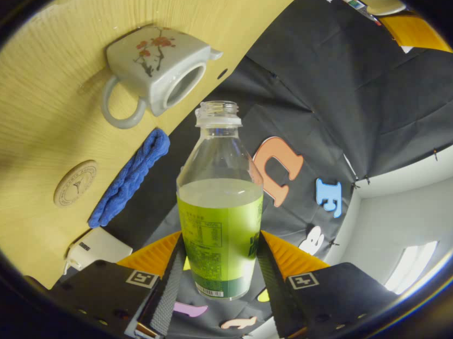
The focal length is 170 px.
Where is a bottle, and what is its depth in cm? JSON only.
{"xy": [220, 179], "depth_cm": 10.3}
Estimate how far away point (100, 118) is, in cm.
19.8
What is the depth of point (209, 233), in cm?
9.7
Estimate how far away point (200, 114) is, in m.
0.115
